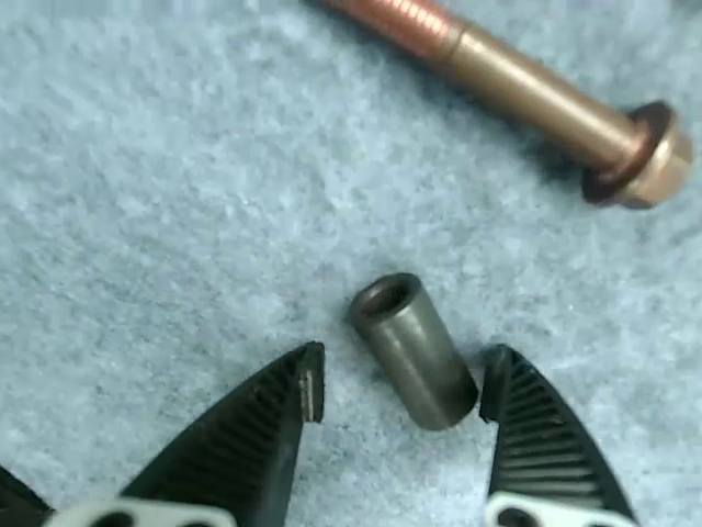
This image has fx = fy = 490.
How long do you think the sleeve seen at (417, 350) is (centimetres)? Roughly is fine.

Around 4 cm long.

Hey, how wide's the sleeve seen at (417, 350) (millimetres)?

The sleeve seen at (417, 350): about 17 mm.

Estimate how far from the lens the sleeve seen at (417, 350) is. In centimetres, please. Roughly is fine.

Approximately 11 cm.

